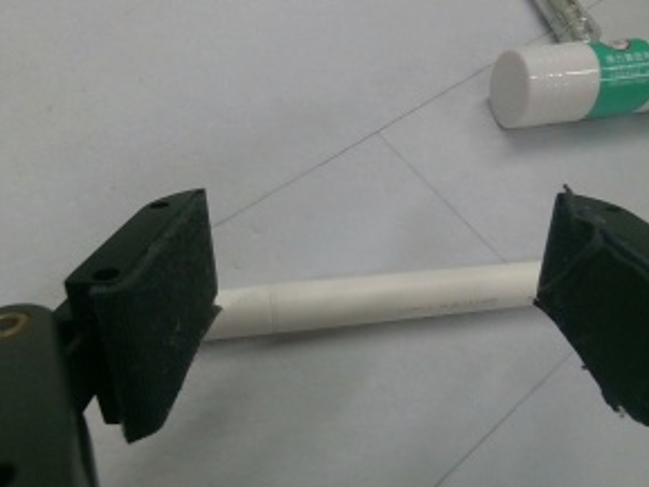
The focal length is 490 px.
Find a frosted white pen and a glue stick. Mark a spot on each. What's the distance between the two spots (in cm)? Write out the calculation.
Frosted white pen: at (308, 306), depth ~ 12.9 cm
Glue stick: at (569, 81), depth ~ 15.5 cm
Offset across the image ~ 10.7 cm
Depth offset = 15.5 - 12.9 = 2.6 cm
Distance = sqrt(offset across the image**2 + depth offset**2) = sqrt(10.7**2 + 2.6**2) = 11.0 cm
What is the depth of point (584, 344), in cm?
9.4
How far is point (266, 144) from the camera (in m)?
0.16
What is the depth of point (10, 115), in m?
0.15
